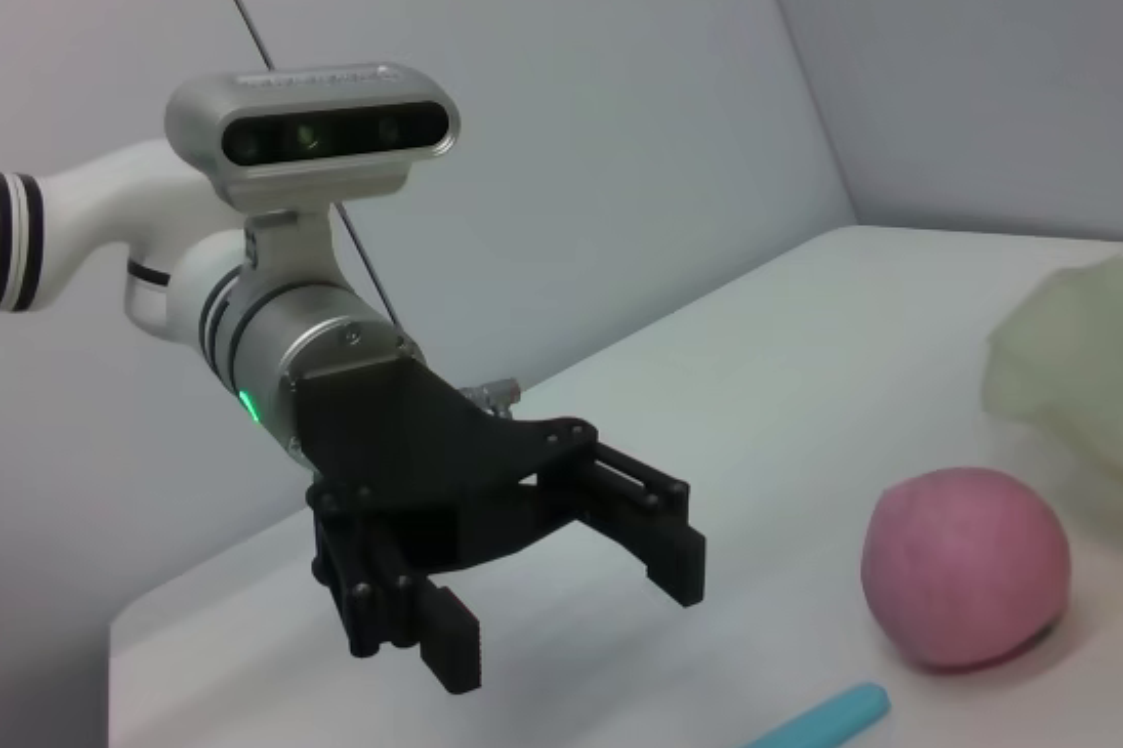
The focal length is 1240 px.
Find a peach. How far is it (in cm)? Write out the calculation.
Location: (966, 566)
Endpoints: (861, 570), (1070, 570)
Size in the image = 1070 - 861 = 209 px
True size ~ 6.4 cm
Depth = focal length * true size / size in the image = 1240 * 6.4 / 209 = 38.0 cm
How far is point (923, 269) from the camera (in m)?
0.797
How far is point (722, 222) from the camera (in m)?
0.950
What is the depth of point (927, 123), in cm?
82.9
